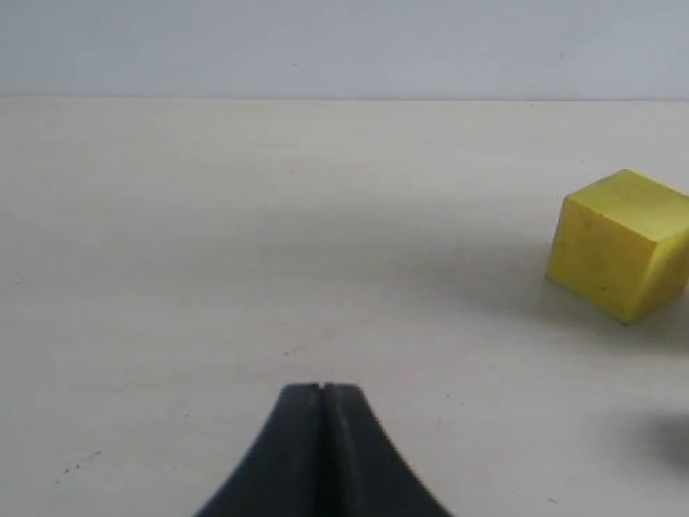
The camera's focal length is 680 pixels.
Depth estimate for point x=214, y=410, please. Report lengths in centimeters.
Approximately 34.2 cm.
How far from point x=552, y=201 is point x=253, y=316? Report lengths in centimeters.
Just about 25.2 cm.
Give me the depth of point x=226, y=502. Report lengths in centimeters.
It's roughly 7.9 cm from the lens.
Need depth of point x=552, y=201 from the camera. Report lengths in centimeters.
Roughly 51.8 cm from the viewpoint.
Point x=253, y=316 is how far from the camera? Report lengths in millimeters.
About 401 mm.
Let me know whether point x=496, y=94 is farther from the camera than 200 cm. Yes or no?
no
